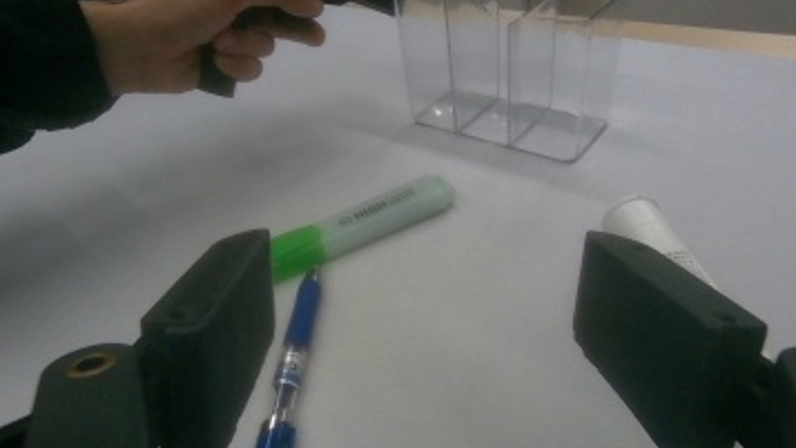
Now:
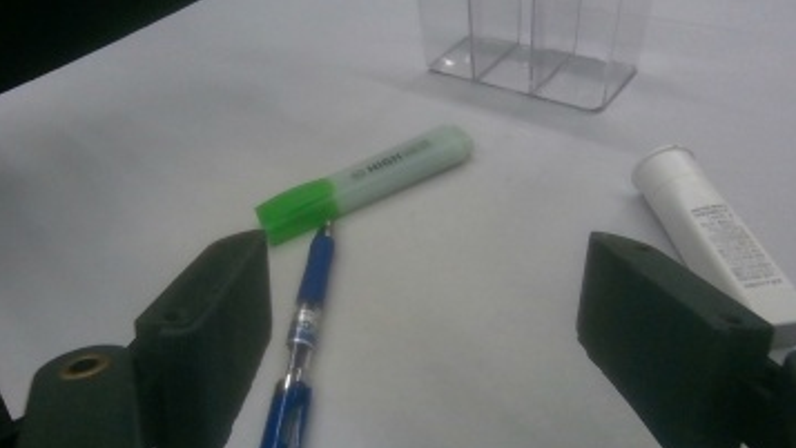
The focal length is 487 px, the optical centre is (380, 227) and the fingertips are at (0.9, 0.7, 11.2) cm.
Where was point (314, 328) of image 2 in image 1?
[300, 370]
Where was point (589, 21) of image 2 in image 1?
[561, 78]
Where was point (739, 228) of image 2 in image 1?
[698, 273]
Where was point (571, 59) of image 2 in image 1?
[547, 113]
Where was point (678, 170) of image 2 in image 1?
[644, 219]
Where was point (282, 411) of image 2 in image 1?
out of view
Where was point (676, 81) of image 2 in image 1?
[644, 134]
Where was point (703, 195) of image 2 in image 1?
[666, 242]
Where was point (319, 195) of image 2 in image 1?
[308, 240]
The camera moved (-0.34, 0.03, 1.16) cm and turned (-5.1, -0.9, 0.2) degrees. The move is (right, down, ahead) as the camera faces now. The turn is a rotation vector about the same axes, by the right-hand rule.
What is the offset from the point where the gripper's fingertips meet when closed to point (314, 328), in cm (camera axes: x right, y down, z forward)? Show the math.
Match in image 1: (300, 370)
Lens distortion: small
Corrected for the turn = (300, 370) rotated by (5.1, 0.9, -0.2) degrees = (310, 324)
Parallax in x = 310 − 314 = -4 px, too small to triangulate
Depth ≈ 20.1 cm
Right of the camera = (x − centre x) × depth / focal length = (314 − 380) × 20.1 / 487 = -2.7 cm
Down from the camera = (y − centre y) × depth / focal length = (328 − 227) × 20.1 / 487 = 4.2 cm
Offset = (right, down, depth) − fingertips = (-2.7, 4.2, 20.1) − (0.9, 0.7, 11.2) = (-3.6, 3.5, 8.9) cm
Would the fingertips close on that exact spot? no
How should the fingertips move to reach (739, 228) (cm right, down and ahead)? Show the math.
Match in image 1: (698, 273)
Lens distortion: small
Corrected for the turn = (698, 273) rotated by (5.1, 0.9, -0.2) degrees = (708, 229)
Parallax in x = 708 − 739 = -31 px
Pixels from centre = 708 − 380 = 328 px
Depth = (focal length × move right − pixels from centre × move ahead) / parallax = (487 × (-0.34) − 328 × 1.16) / (-31) = (-165.58 − 380.48) / (-31) = -546.06 / (-31) = 17.6 cm
Right of the camera = (x − centre x) × depth / focal length = (739 − 380) × 17.6 / 487 = 13.0 cm
Down from the camera = (y − centre y) × depth / focal length = (228 − 227) × 17.6 / 487 = 0.0 cm
Offset = (right, down, depth) − fingertips = (13.0, 0.0, 17.6) − (0.9, 0.7, 11.2) = (12.1, -0.7, 6.4) cm
Would the fingertips close on that exact spot? no
